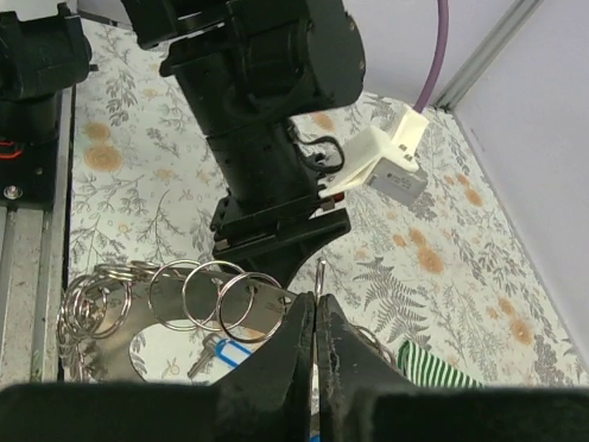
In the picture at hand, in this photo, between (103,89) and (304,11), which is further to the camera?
(103,89)

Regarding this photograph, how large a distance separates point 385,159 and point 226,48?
0.123m

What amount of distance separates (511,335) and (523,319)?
2.00 inches

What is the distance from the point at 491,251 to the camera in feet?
2.440

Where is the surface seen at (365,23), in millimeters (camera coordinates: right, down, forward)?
(126, -350, 834)

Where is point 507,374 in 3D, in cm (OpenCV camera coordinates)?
(28.5, 20.6, 59.6)

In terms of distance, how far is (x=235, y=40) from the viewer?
0.852 ft

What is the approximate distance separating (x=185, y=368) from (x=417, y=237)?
0.399 metres

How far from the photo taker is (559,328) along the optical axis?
27.67 inches

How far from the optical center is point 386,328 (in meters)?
0.557

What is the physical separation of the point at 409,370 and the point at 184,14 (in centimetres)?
42.6

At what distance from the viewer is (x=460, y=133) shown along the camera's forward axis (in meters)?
0.936

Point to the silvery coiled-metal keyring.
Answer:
(198, 298)

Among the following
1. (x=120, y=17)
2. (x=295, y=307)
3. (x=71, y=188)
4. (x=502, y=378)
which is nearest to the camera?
(x=295, y=307)

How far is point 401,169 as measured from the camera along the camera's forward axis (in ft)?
1.046

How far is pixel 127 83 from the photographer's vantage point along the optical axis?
622 mm

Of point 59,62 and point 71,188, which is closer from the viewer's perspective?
point 59,62

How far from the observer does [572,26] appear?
772 millimetres
